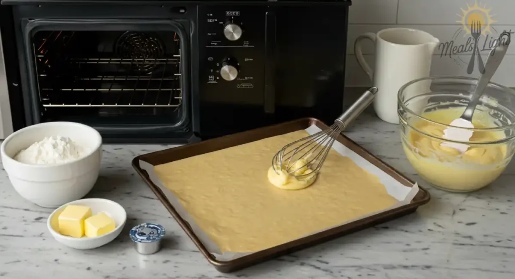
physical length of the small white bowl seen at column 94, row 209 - 0.4 ft.
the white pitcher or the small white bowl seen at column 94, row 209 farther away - The white pitcher.
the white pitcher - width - 0.5 ft.
